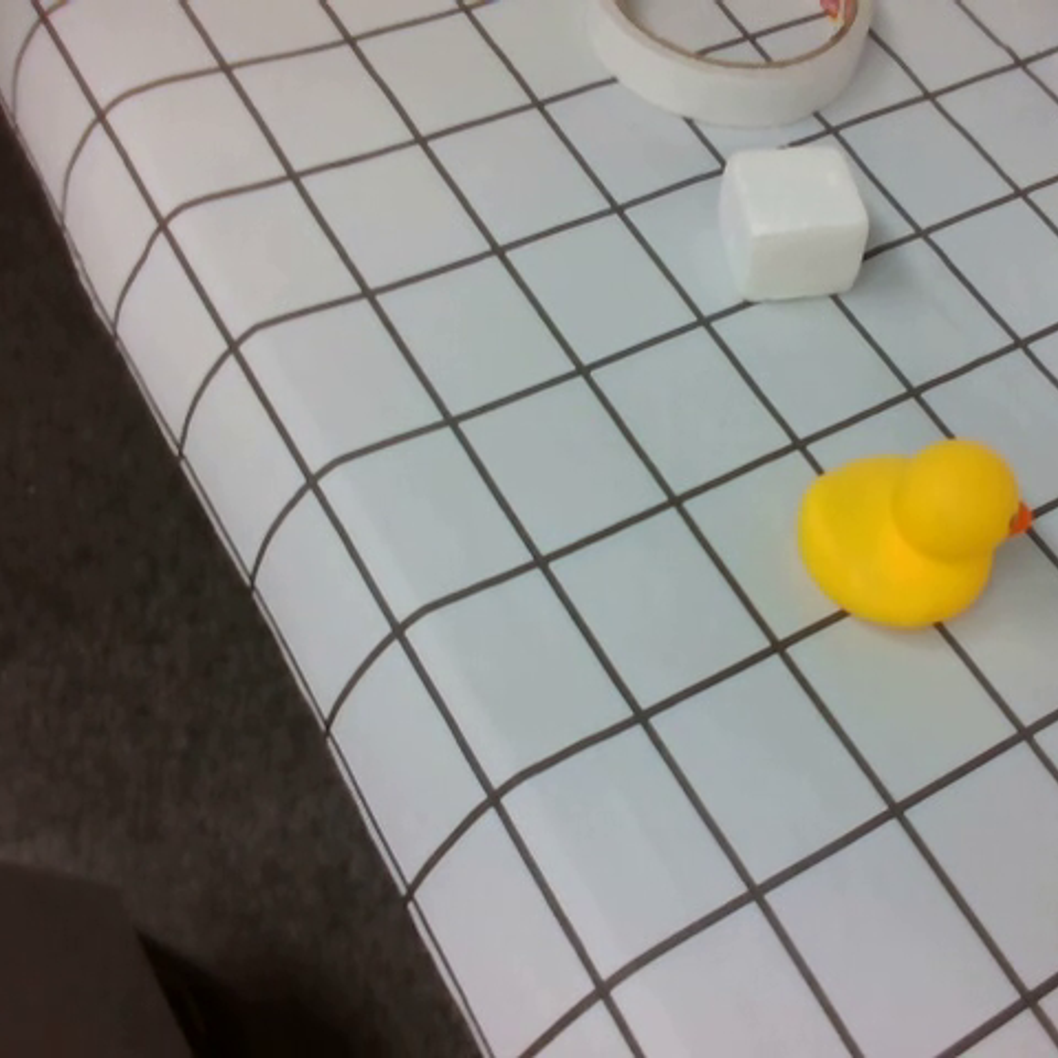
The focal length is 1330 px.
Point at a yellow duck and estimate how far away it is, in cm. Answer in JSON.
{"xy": [902, 534], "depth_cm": 32.5}
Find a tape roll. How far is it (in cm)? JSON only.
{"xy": [710, 89], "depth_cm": 42.4}
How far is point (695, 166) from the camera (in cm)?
42.2
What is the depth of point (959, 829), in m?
0.318
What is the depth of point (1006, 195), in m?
0.437
